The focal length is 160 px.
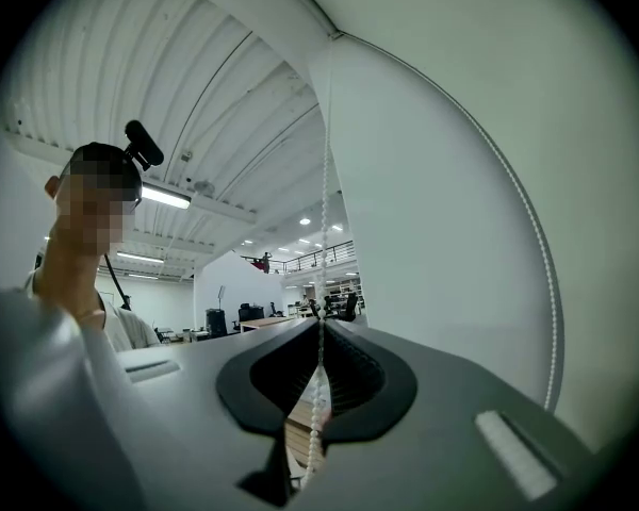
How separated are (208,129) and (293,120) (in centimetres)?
74.1

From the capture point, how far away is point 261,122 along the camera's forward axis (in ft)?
3.455

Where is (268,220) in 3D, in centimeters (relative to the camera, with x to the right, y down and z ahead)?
(-73.2, -49.3, 223.1)

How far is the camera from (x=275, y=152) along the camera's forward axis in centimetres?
138.8

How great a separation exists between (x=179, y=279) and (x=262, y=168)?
4616mm

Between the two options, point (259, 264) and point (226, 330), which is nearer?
point (226, 330)

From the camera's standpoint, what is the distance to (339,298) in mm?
4730

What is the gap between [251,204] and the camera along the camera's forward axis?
7.132 feet

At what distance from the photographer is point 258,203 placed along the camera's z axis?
7.145 feet

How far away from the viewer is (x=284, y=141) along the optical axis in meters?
1.272

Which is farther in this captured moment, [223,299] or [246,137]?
[223,299]

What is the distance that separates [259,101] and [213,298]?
4650mm

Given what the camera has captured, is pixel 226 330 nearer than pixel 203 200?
No

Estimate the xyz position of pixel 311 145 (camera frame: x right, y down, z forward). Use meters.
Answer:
(-0.085, -1.068, 1.360)

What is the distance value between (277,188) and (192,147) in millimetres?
1077

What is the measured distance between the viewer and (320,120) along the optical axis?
1113 millimetres

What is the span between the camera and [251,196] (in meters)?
1.984

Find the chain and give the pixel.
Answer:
[324, 244]
